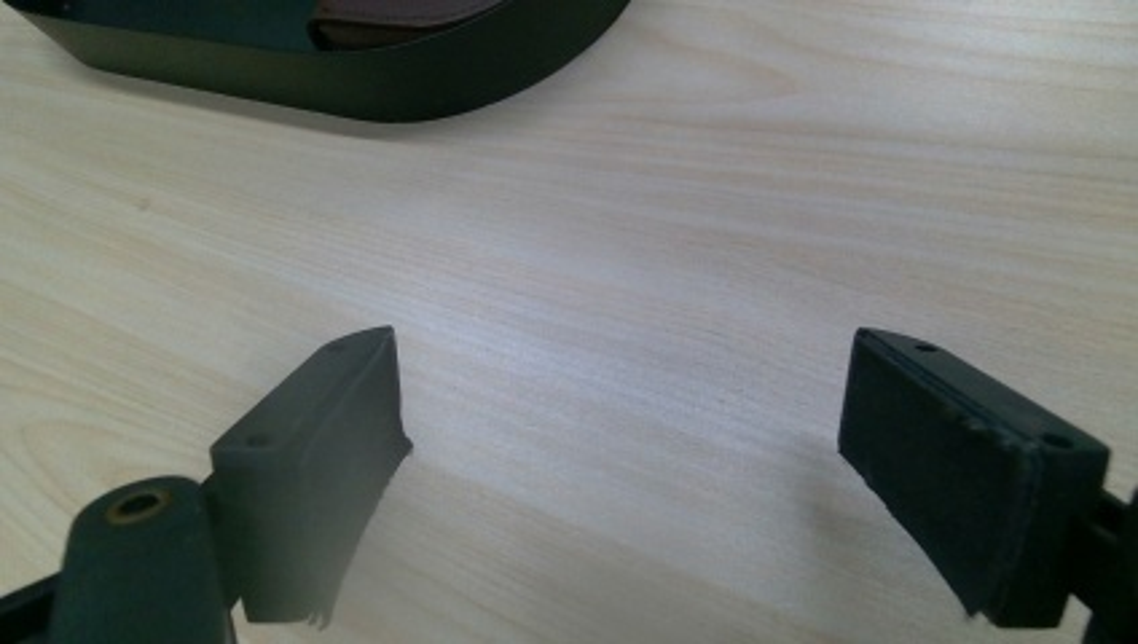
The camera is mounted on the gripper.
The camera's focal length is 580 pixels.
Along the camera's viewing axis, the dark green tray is 0.182 m out.
